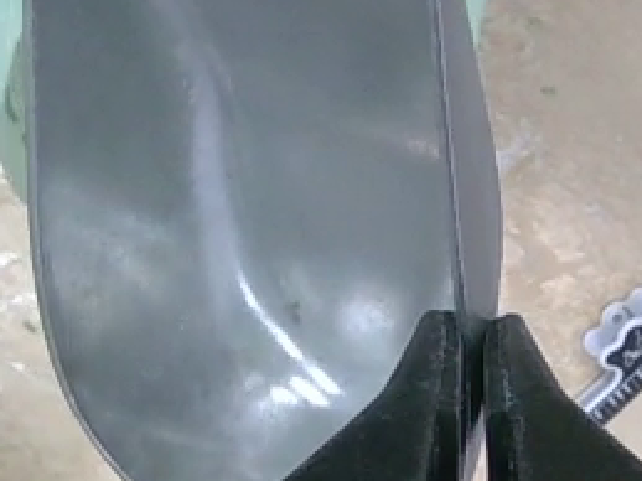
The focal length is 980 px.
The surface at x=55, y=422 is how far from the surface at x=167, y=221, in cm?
~33 centimeters

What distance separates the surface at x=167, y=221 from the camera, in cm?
~18 centimeters

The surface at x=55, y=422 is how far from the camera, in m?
~0.48 meters

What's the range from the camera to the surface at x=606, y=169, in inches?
~19 inches

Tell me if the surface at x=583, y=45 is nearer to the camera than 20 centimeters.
no

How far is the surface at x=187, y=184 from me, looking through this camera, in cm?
~18 centimeters

